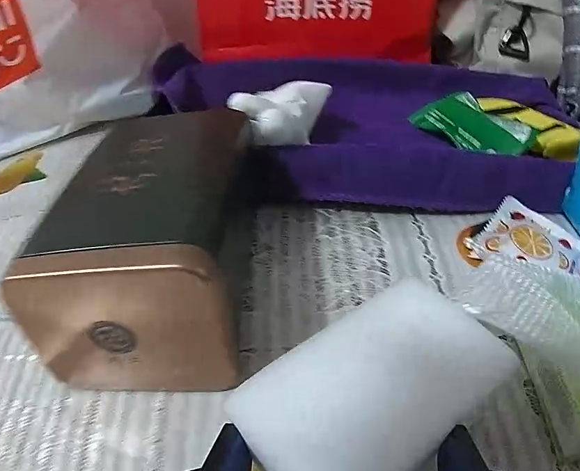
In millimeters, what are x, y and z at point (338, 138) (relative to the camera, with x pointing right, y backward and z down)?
(34, -311, -73)

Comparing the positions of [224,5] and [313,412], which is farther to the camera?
[224,5]

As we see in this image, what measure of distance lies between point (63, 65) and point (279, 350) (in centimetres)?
30.7

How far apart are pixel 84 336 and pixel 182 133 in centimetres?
9.8

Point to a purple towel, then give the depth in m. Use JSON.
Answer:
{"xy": [386, 163], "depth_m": 0.224}

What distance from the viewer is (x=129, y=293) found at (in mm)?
123

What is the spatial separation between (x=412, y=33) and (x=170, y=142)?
0.993ft

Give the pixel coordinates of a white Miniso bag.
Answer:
(2, 29)

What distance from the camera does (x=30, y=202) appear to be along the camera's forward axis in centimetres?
27.9

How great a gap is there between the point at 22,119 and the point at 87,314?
309mm

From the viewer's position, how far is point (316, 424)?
0.330 feet

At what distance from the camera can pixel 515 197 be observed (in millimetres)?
232

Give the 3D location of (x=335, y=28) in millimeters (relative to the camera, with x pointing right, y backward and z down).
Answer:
(36, -374, -200)

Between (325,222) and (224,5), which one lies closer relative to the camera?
(325,222)

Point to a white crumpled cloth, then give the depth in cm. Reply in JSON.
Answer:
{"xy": [280, 110], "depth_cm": 22.2}

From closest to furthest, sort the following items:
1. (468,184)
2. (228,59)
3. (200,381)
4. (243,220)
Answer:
(200,381) → (243,220) → (468,184) → (228,59)

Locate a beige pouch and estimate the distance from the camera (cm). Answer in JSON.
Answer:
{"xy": [498, 8], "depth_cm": 36.8}

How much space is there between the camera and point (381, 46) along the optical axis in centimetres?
38.4

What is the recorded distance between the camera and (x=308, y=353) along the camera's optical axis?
118 millimetres

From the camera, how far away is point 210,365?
143 millimetres

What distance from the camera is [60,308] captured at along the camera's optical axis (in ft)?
0.412

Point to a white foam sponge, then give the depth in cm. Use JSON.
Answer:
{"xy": [365, 398], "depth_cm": 10.5}
